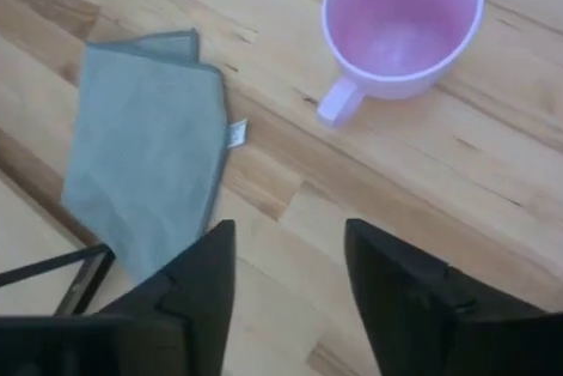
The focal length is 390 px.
[request] In a horizontally flipped, selfie-style version of this photo, is the light purple mug on the right or left?
[reply] Left
[request] Is a leftward sweep from the image centre the one that risks meeting the cloth at (x=147, y=162)?
[reply] Yes
[request] Would panning the wrist camera slightly left bring the light purple mug nearer the image centre?
[reply] No
